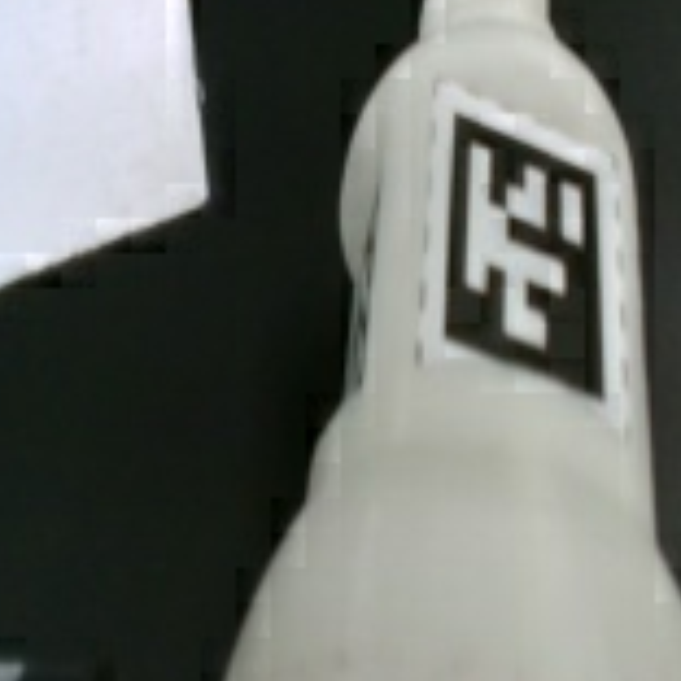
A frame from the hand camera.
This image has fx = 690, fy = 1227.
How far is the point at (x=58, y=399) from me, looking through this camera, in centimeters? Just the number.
13.2
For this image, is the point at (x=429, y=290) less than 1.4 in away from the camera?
no
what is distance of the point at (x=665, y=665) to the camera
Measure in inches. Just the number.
2.4
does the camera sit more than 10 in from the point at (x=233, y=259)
no
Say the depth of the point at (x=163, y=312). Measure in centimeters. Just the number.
13.5
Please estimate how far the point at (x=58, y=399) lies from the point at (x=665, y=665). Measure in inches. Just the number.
4.3
